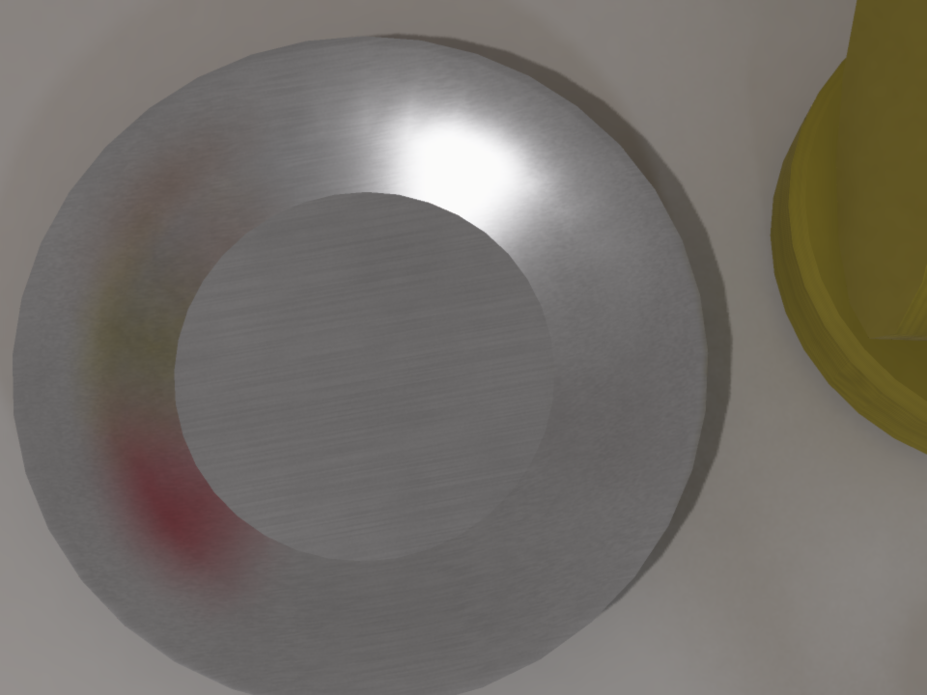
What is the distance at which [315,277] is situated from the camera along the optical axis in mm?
477

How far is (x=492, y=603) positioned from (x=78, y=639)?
121 mm

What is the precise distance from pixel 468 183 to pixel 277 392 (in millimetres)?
87

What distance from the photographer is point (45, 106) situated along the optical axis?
0.50 meters

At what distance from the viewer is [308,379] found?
46.9cm

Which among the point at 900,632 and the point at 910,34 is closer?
the point at 910,34

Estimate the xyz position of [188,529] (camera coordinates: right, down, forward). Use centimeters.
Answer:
(-7.9, 5.2, 45.2)

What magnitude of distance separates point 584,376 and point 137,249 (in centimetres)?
13.9

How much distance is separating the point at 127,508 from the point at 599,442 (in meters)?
0.14

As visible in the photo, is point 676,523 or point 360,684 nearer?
point 360,684

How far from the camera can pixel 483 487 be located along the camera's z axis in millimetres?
461

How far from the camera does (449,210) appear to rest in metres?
0.48

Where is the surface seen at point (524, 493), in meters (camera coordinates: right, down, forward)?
(0.018, 0.043, 0.459)

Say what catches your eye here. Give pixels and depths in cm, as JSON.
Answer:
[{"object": "plate", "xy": [359, 371], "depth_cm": 47.0}]

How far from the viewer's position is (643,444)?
1.480 feet

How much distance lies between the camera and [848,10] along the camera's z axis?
1.659ft

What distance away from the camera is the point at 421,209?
1.585 ft

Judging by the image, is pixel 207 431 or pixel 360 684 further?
pixel 207 431
